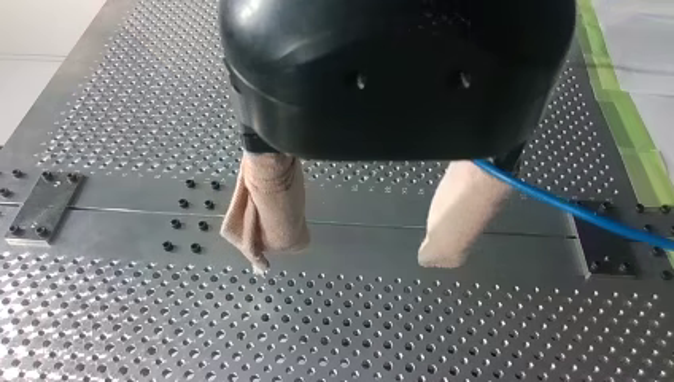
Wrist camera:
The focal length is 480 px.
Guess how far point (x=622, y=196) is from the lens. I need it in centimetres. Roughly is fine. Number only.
57
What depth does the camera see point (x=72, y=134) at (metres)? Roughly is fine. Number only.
0.63
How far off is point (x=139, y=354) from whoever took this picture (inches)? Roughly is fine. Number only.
18
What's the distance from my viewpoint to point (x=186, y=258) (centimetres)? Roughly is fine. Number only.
51
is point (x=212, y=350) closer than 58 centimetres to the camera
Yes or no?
Yes.
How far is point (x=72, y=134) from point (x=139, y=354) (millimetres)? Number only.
336
